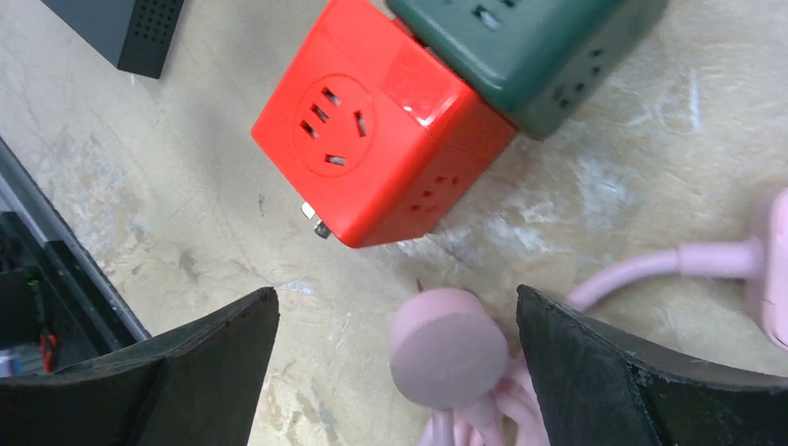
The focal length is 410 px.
If this image were mirrored left-to-right, would the red cube adapter at 372,130 then be to the left or right of the green cube adapter at 530,46? right
If you cut the photo in half but wanted to keep the green cube adapter at 530,46, which half would you keep, left or right? right
